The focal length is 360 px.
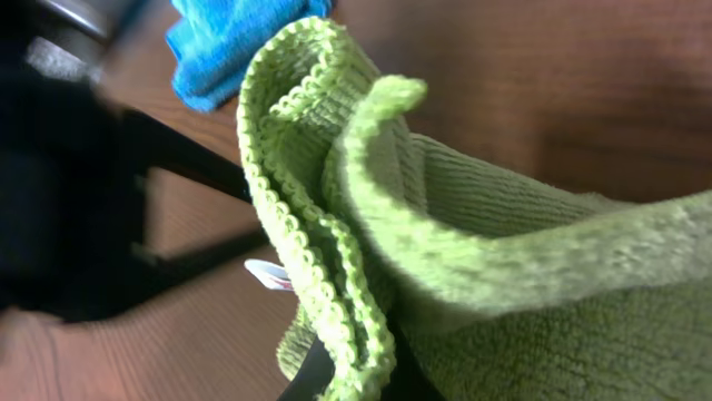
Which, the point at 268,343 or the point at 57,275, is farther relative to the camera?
the point at 268,343

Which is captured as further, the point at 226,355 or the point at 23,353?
the point at 23,353

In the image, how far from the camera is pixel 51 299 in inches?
3.75

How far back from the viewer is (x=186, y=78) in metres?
0.283

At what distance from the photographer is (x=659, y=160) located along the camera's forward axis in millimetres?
121

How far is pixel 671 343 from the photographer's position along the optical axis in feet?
0.324

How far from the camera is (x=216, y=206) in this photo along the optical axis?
0.912ft

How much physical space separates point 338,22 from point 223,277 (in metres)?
0.195

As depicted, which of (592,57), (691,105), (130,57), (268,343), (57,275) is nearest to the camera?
(57,275)

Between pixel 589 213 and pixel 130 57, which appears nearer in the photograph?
pixel 589 213

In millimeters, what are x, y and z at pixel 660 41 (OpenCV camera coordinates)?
(113, -58, 132)

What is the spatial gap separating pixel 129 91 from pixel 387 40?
1.495 feet

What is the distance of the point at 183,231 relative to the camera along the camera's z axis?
29.7 cm

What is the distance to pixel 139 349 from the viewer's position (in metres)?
0.283

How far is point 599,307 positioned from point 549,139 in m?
0.068

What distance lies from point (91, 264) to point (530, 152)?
0.518 feet

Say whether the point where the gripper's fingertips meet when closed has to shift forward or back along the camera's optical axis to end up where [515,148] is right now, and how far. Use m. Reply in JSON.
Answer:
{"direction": "forward", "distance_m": 0.057}

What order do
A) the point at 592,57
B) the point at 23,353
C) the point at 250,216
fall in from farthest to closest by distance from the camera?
1. the point at 23,353
2. the point at 250,216
3. the point at 592,57

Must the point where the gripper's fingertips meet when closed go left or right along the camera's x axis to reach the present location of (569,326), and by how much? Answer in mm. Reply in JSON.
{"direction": "right", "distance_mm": 66}

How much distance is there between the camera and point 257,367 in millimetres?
202

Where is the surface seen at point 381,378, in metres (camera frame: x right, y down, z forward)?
(0.005, 0.029, 0.058)

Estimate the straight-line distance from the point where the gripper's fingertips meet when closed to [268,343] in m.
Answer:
0.126

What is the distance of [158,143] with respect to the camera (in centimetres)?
11.4

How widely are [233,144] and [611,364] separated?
10.64 inches

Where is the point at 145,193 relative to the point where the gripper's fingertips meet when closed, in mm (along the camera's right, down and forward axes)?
(-64, -37, 17)

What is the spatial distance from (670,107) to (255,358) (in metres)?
0.221

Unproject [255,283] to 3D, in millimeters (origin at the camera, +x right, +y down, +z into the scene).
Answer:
(-60, 52, 224)
